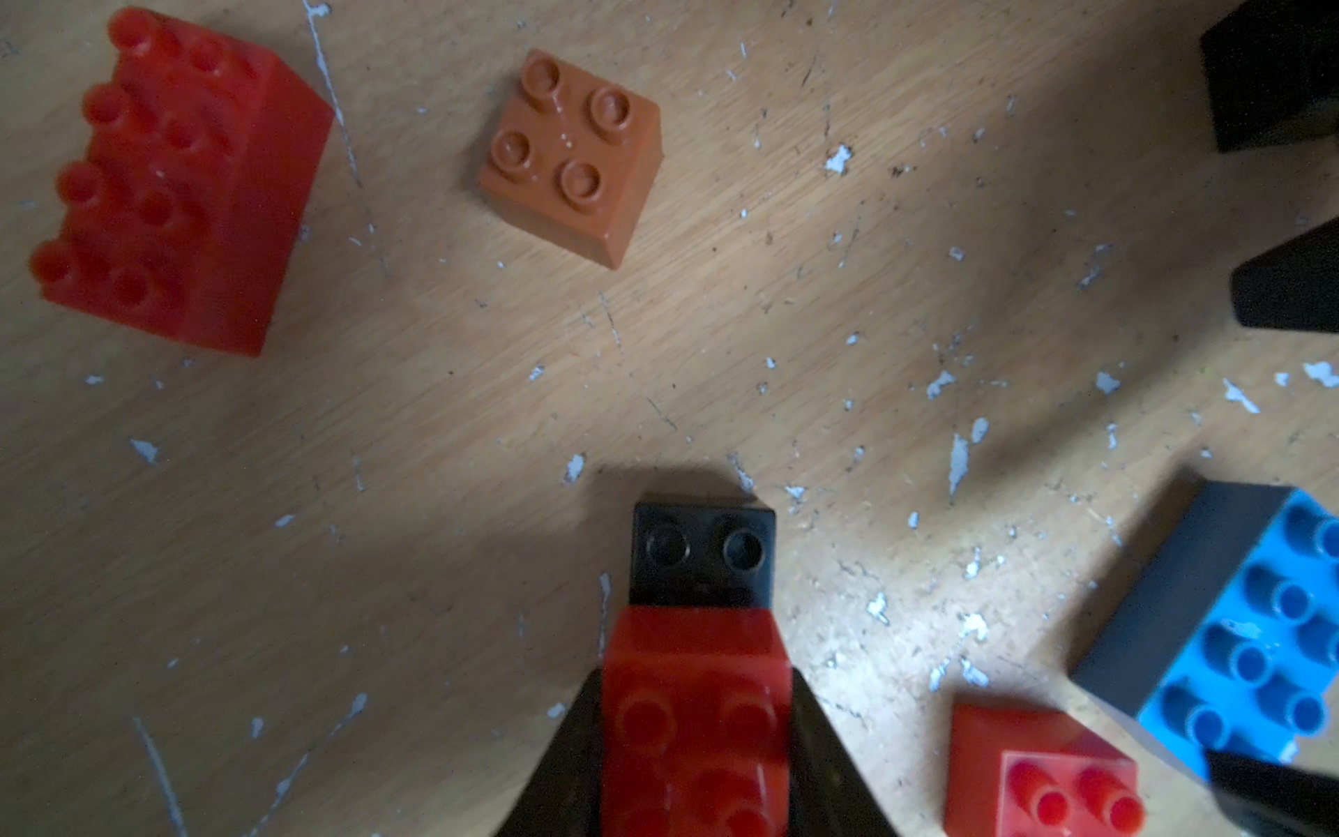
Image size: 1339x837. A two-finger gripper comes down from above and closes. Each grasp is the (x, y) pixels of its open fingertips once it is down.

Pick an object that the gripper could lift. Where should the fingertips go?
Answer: [[476, 130], [683, 224]]

